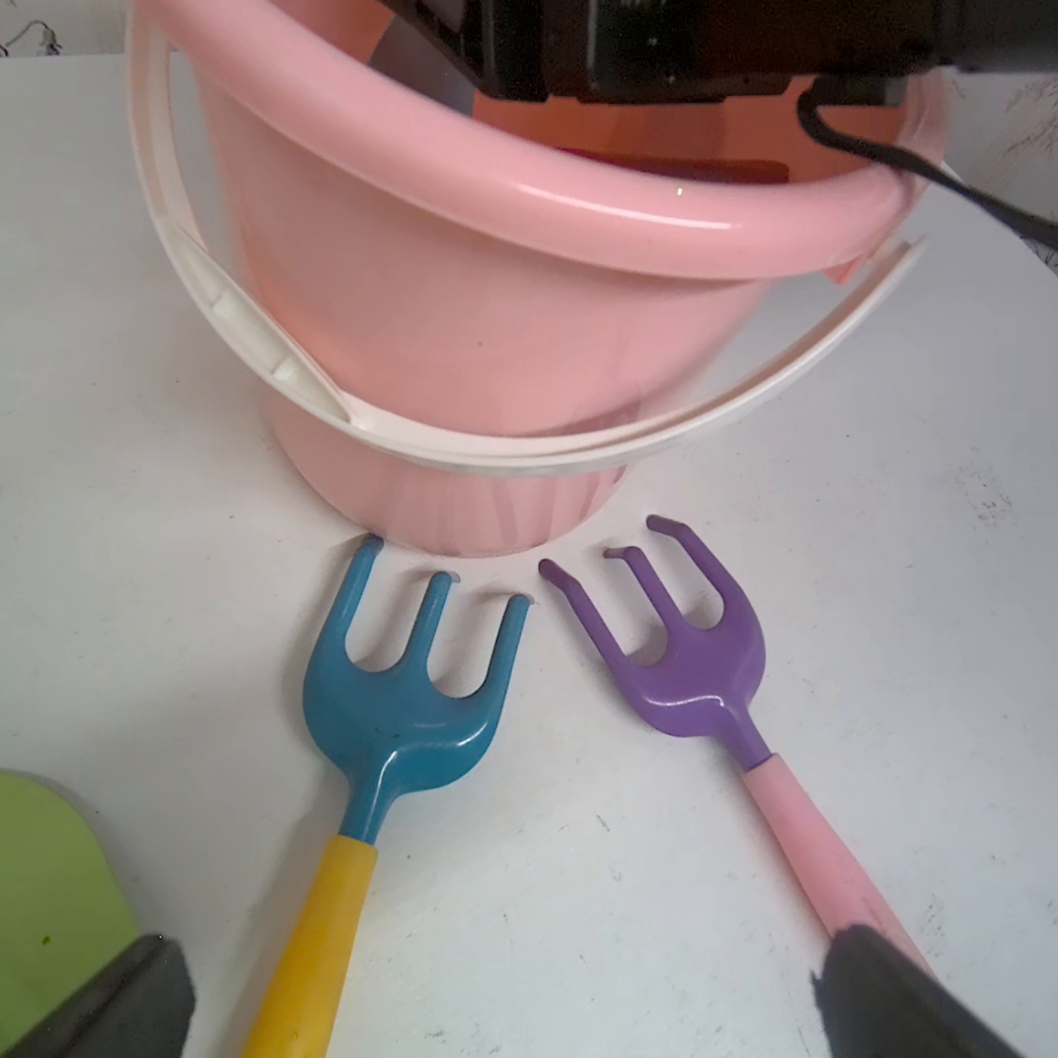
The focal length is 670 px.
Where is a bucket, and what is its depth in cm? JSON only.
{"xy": [485, 314], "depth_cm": 15.2}
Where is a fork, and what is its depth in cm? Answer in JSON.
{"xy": [695, 688], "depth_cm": 27.0}
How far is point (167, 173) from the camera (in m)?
0.187
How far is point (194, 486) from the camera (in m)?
0.273
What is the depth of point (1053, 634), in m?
0.360
